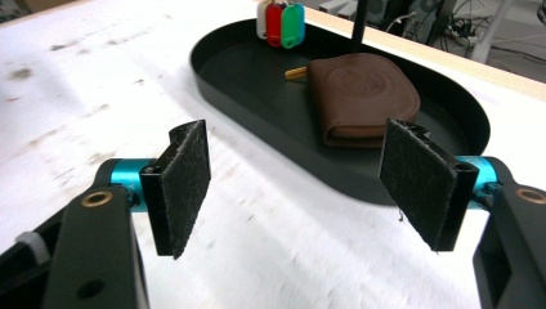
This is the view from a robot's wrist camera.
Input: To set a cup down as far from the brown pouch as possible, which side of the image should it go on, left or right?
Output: left
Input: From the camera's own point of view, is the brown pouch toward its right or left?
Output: right
